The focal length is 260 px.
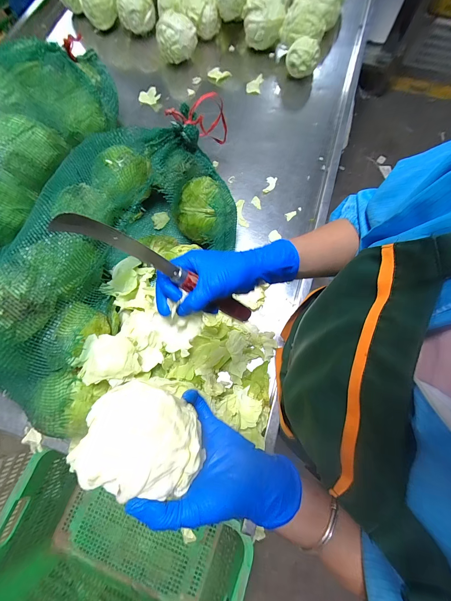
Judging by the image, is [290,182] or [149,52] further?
[149,52]

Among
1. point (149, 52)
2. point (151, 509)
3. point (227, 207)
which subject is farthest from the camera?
point (149, 52)

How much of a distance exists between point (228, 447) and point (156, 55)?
1259 millimetres

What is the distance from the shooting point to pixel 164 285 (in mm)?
277

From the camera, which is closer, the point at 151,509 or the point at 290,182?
the point at 151,509

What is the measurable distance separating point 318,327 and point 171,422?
0.194 meters

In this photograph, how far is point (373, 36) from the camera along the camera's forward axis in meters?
1.570

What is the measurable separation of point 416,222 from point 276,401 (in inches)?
14.74

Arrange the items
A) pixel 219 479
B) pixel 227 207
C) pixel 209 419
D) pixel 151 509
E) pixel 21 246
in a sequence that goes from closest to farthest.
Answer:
pixel 151 509
pixel 219 479
pixel 209 419
pixel 21 246
pixel 227 207

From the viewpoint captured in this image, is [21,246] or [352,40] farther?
[352,40]

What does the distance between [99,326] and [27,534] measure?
2.472 ft

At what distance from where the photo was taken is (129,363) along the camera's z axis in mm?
445

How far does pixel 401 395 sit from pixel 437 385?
2.4cm

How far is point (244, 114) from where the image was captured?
76.7 centimetres

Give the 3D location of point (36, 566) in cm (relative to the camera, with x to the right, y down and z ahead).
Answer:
(-54.2, 76.5, 73.7)

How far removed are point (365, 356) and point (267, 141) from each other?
0.719m

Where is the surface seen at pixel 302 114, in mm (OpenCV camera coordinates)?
(228, -552, 762)

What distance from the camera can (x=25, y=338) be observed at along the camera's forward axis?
395mm

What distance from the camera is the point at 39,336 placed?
0.405 metres

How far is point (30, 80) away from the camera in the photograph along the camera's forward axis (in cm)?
61.8

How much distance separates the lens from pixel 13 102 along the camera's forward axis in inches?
20.65

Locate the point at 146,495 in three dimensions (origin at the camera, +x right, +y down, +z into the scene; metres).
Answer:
(-0.062, 0.152, 0.200)

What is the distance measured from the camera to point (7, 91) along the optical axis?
522mm
